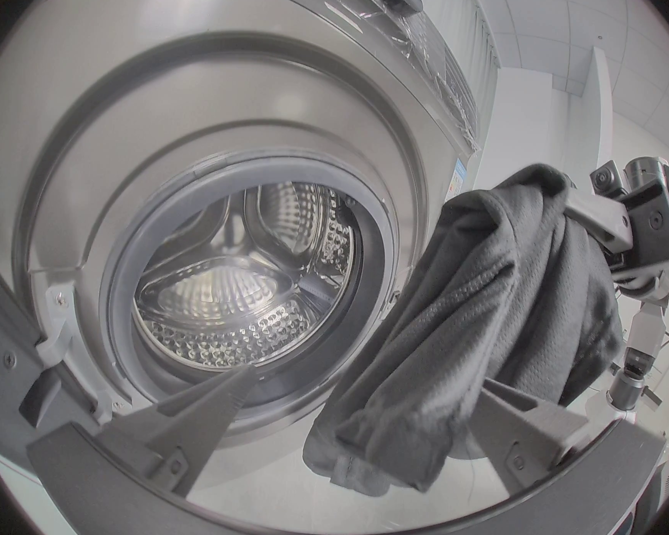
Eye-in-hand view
The surface at (343, 175) sits 6 inches from the camera.
Measured from the camera, the closer of the surface at (359, 199) and the surface at (183, 265) is the surface at (359, 199).
Measured point to point, the surface at (343, 175) and the surface at (377, 193) are 2 inches apart.
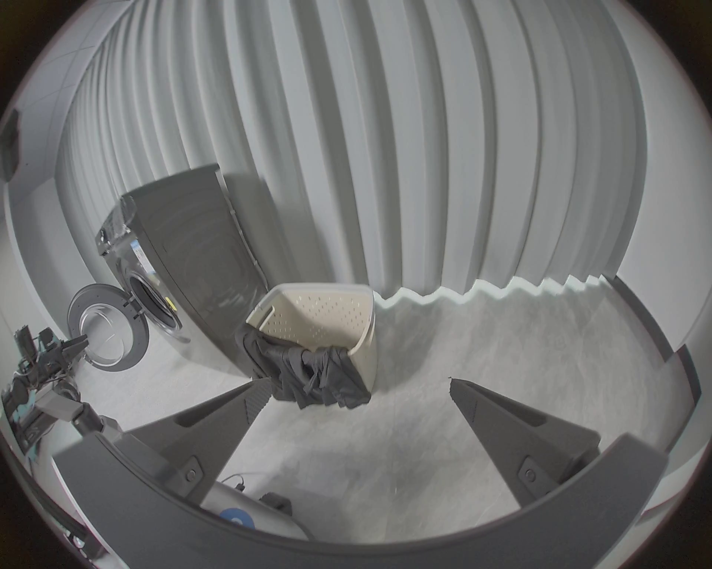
The surface at (492, 182) sits 25 inches from the camera.
Measured from the camera, the closer of the surface at (511, 317) and the surface at (507, 345) is the surface at (507, 345).
Measured point to point, the surface at (507, 345) and the surface at (286, 286) are 37 inches apart.
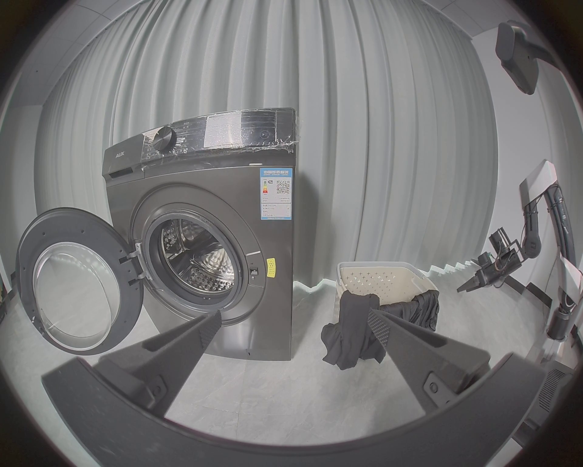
The surface at (242, 322) sits 18 inches from the camera.
Measured from the camera, the closer of the surface at (227, 236) and the surface at (233, 371) is the surface at (227, 236).
Measured point to point, the surface at (192, 134) and the surface at (227, 236) are 10 inches apart.
